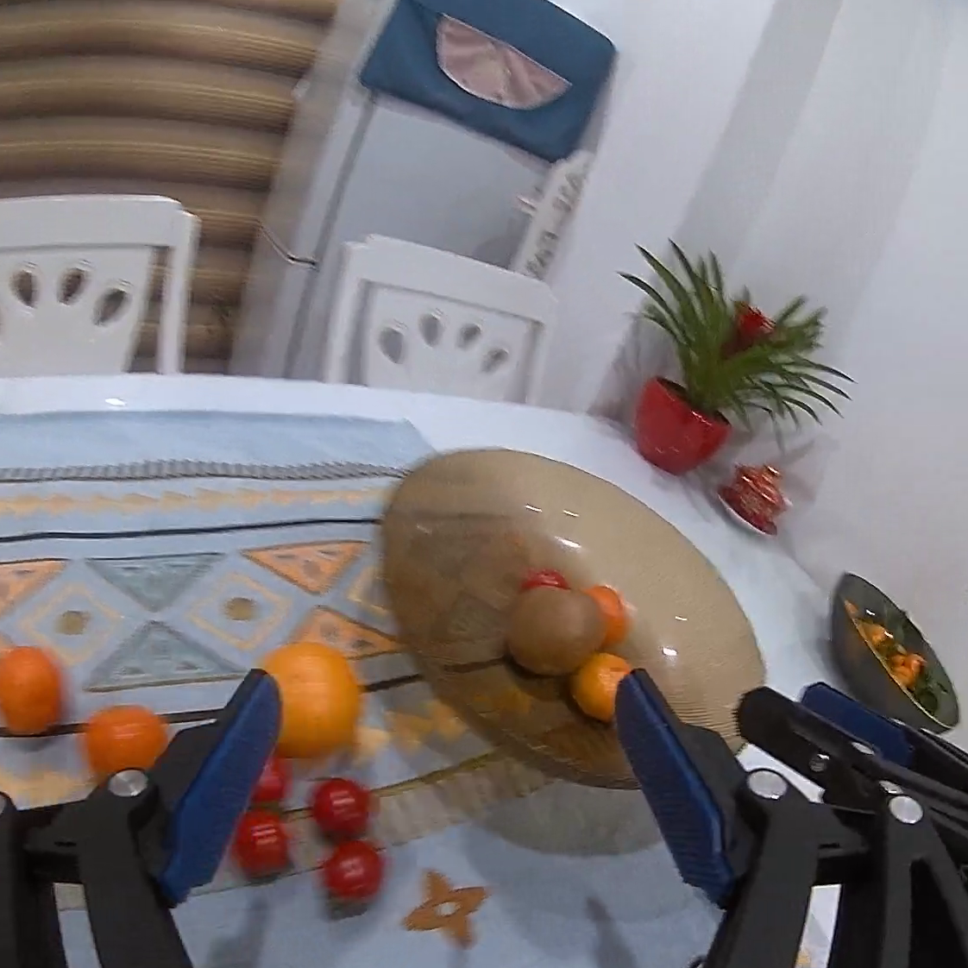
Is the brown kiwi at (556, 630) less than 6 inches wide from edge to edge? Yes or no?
Yes.
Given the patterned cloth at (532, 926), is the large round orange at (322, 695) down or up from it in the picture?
Up.
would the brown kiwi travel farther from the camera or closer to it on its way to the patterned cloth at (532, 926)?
Closer.
